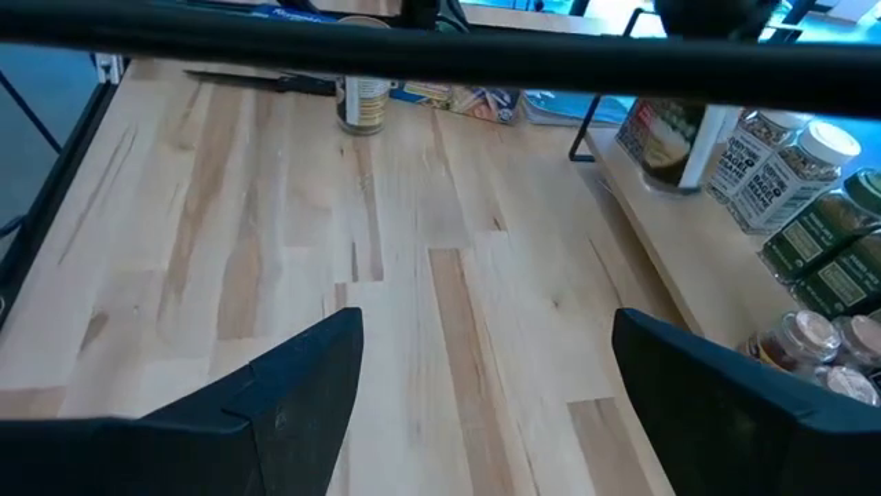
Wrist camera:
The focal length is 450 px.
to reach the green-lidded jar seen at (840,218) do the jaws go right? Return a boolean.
true

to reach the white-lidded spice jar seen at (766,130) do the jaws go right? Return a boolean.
true

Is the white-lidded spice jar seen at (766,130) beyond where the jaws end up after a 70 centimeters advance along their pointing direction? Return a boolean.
false

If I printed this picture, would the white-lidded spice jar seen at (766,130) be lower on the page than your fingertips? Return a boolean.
False.

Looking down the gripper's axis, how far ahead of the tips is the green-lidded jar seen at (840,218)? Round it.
It's 10 inches.

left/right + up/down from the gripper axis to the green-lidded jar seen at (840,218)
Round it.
Move 12 inches right and 2 inches down.

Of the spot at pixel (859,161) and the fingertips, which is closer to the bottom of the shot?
The fingertips are closer to the bottom edge than the spot at pixel (859,161).

